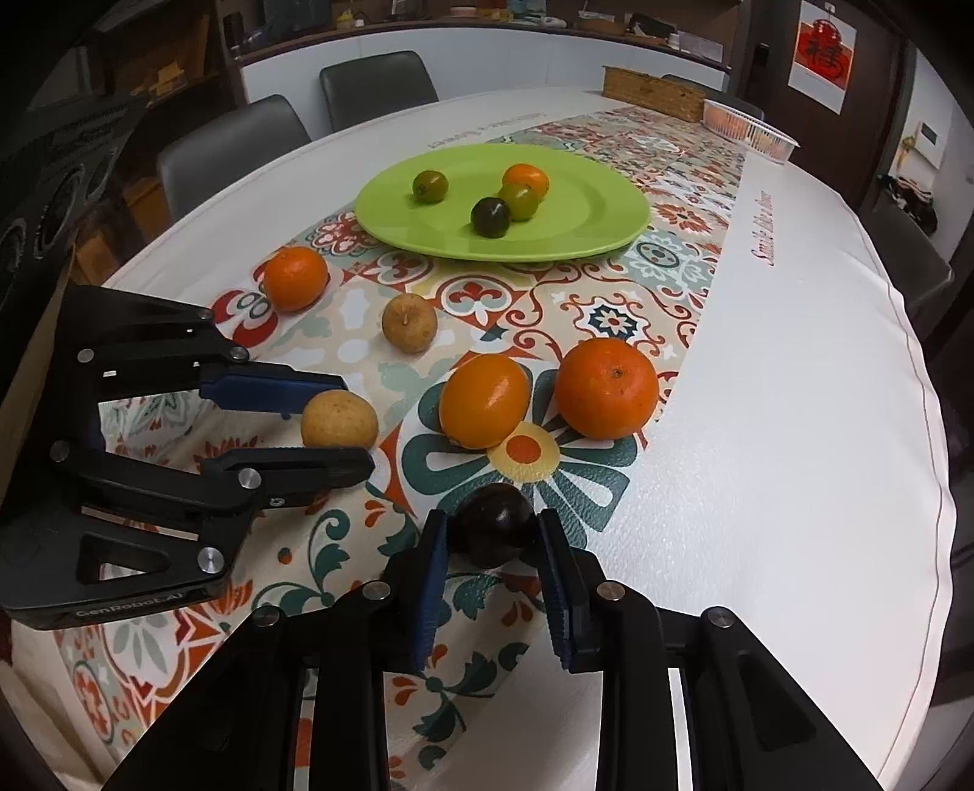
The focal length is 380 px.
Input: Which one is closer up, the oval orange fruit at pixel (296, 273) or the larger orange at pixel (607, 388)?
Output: It looks like the larger orange is nearer.
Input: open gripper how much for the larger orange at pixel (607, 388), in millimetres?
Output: 40 mm or so.
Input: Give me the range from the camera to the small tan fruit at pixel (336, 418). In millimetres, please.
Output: 123 mm or so.
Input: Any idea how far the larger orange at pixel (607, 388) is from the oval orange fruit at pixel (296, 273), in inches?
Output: It comes to 6.7 in.
